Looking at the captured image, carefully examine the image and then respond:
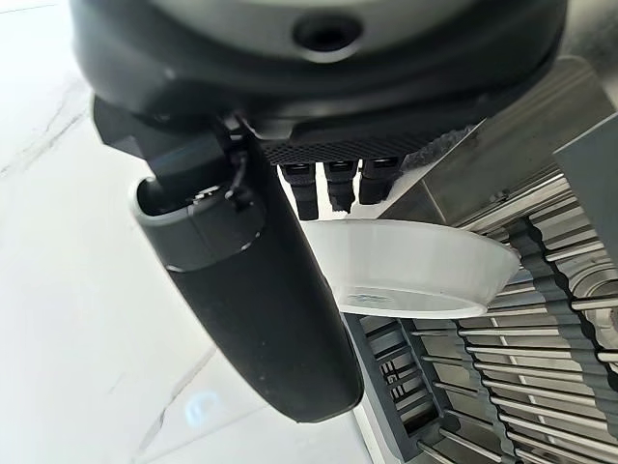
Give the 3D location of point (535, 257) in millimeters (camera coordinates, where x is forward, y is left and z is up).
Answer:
(174, -135, -9)

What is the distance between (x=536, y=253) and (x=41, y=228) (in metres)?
0.632

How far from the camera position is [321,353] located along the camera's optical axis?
0.237ft

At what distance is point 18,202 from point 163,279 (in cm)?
26.3

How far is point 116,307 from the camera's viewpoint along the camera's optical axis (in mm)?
456

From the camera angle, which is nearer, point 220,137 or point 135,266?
point 220,137

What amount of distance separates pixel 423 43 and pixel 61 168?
24.93 inches

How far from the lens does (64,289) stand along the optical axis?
449mm

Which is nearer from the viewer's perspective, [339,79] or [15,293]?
[339,79]

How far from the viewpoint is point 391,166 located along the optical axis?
12.5 cm

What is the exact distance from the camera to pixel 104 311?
0.452 m

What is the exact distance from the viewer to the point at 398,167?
0.127 metres

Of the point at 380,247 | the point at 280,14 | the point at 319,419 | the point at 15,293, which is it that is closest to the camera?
the point at 280,14

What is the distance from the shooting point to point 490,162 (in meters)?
0.147

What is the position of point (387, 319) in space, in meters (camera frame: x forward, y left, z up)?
(0.352, -0.096, -0.093)

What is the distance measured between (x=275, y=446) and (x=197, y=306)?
1.617 feet

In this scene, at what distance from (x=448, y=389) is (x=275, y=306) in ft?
1.159

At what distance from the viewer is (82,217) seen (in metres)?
0.479

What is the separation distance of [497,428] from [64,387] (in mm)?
551

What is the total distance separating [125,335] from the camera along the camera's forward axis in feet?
1.476

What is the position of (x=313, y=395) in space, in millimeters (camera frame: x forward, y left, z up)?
(77, -1, -41)

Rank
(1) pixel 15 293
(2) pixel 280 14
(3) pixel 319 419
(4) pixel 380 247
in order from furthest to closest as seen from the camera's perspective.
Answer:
1. (1) pixel 15 293
2. (4) pixel 380 247
3. (3) pixel 319 419
4. (2) pixel 280 14

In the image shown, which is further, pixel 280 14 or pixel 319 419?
pixel 319 419
